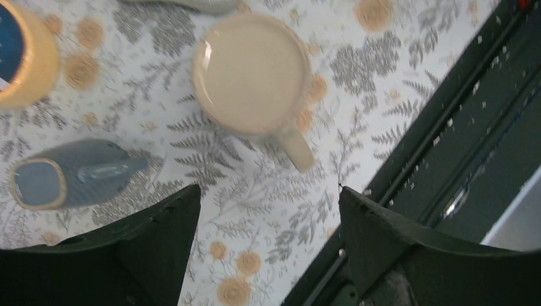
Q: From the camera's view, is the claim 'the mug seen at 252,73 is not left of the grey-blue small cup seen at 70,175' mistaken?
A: No
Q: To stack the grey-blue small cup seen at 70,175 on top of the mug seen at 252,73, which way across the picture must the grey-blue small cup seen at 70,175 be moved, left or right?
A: Right
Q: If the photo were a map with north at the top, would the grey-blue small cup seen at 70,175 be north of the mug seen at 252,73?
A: No
